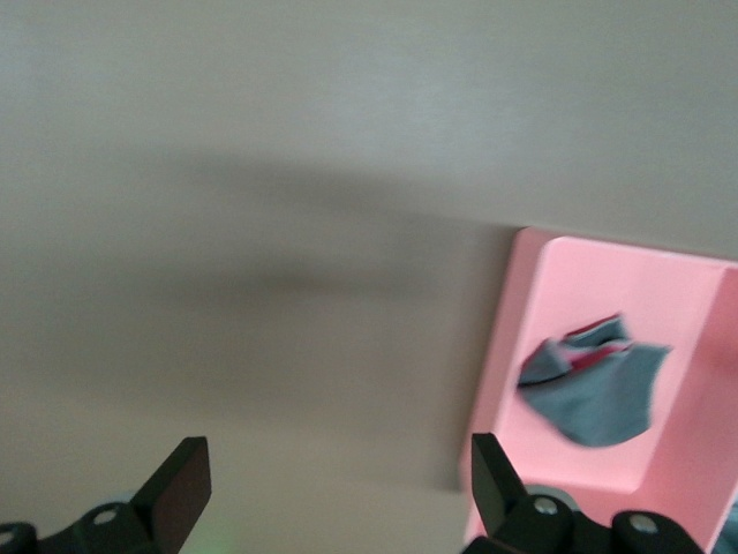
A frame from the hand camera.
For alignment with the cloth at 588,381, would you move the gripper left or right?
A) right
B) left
A
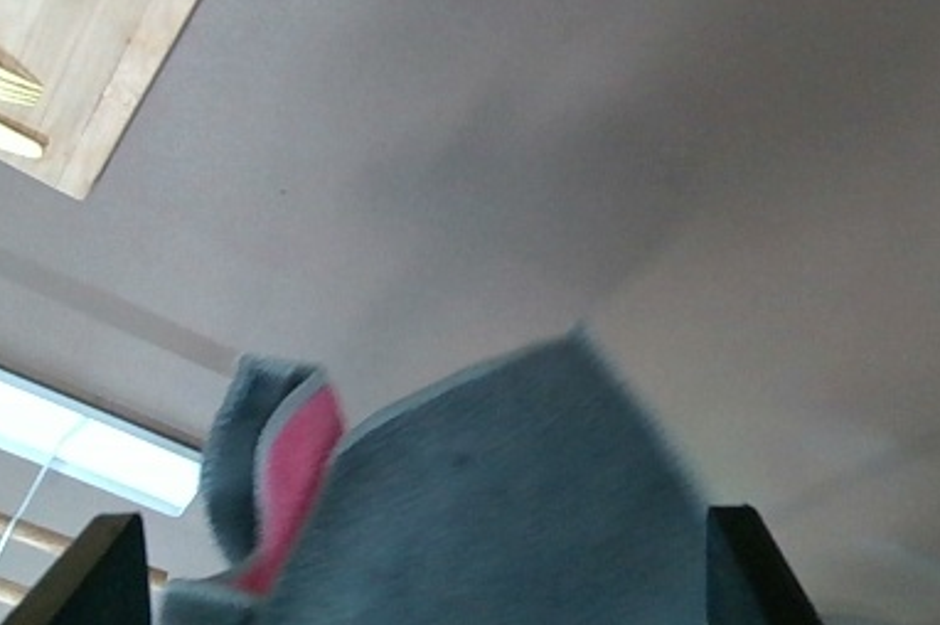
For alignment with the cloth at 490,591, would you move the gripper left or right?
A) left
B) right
B
